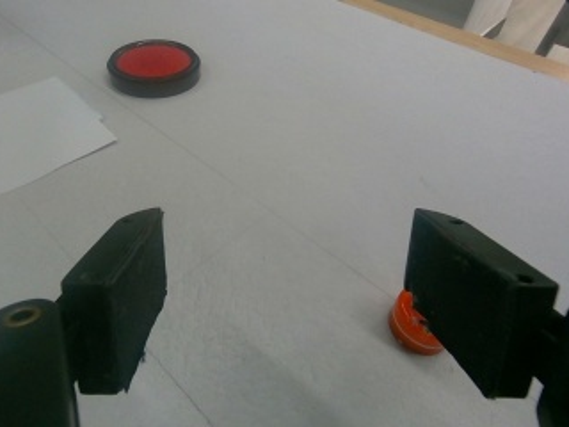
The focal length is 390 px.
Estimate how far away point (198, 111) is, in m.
0.27
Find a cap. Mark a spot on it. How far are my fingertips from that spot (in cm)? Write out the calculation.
Where the fingertips would meet: pixel (282, 235), depth: about 11.2 cm
Cap: pixel (408, 328), depth: about 15.4 cm
Ahead = object depth - fingertip depth = 15.4 - 11.2 = 4.2 cm
Right of the fingertips: about 5.4 cm
Down from the fingertips: about 4.0 cm
Total distance = sqrt(ahead^2 + right^2 + down^2) = sqrt(4.2^2 + 5.4^2 + 4.0^2) = 7.9 cm
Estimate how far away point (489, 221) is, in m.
0.21
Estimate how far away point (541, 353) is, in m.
0.07
